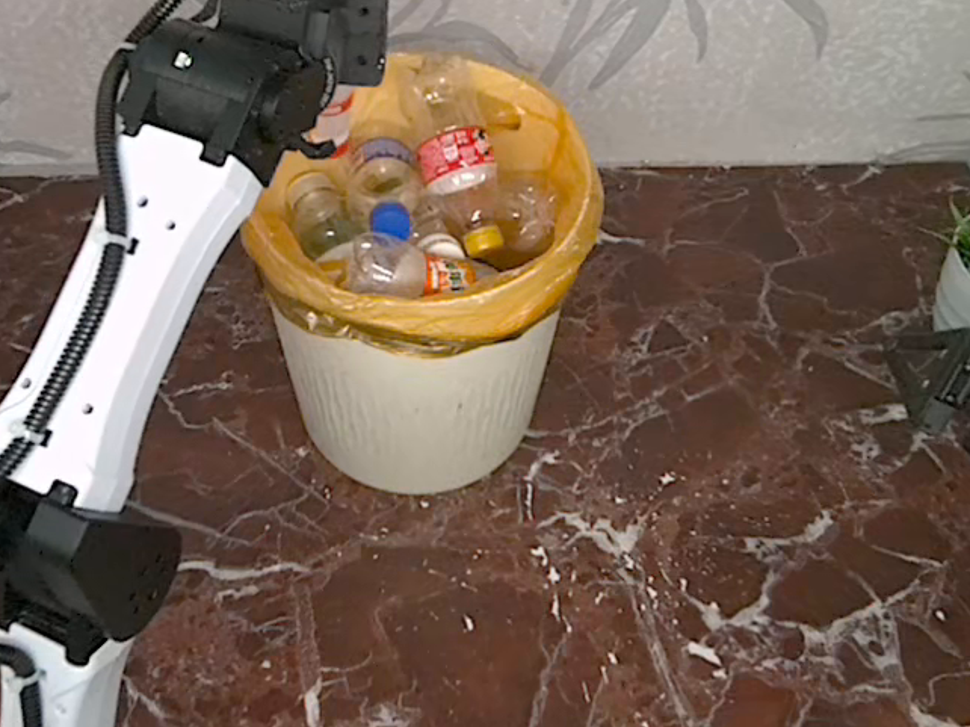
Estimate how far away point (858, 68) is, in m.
1.17
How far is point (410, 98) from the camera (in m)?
0.90
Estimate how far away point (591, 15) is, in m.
1.13
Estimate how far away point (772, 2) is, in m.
1.12
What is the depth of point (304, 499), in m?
0.98
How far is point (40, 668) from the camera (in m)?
0.57
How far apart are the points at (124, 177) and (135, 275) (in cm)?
4.9
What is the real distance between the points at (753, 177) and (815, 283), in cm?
15.9
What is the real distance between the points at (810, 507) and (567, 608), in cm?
24.1
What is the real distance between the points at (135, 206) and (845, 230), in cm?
88.3
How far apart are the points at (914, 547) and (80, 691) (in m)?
0.71
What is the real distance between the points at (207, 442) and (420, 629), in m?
0.26
